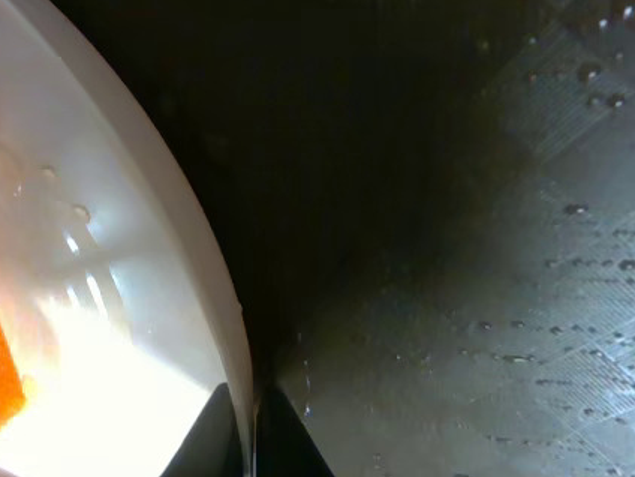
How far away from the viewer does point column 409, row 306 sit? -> Around 83mm
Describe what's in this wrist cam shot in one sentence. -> A close-up of part of a shiny white bowl or dish on a dark, wet surface dotted with water drops, with a bit of something orange at the left edge and dark gripper tips at the bottom.
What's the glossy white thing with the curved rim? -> It looks like a white bowl or dish, only partly in view.
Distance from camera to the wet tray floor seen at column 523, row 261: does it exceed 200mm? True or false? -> False
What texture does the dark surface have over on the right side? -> Patches of fine parallel lines
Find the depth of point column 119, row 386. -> Around 110mm
